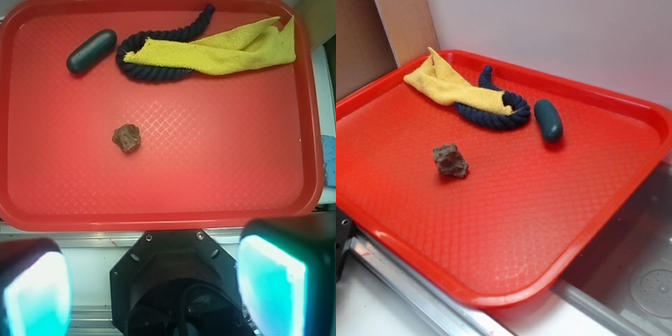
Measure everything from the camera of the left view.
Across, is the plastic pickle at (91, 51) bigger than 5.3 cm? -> no
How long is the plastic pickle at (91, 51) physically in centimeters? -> It measures roughly 7.4 cm.
